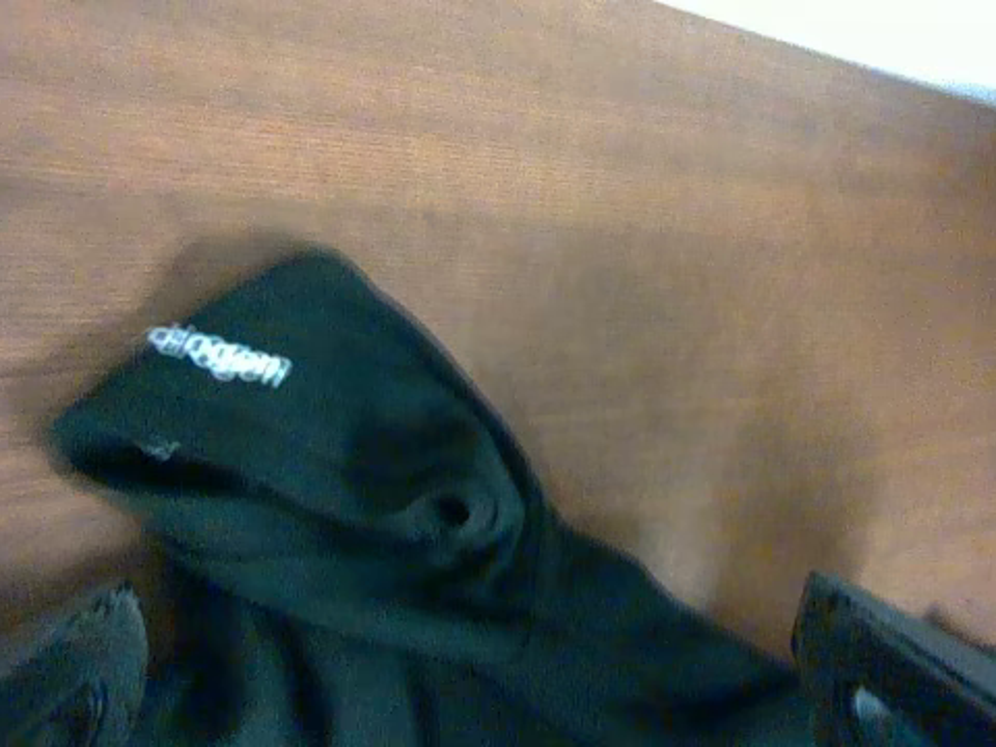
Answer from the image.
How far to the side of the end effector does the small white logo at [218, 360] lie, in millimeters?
Best guess: 77 millimeters left.
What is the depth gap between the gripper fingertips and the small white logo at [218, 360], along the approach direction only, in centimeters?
11.3 centimeters from the fingertips.
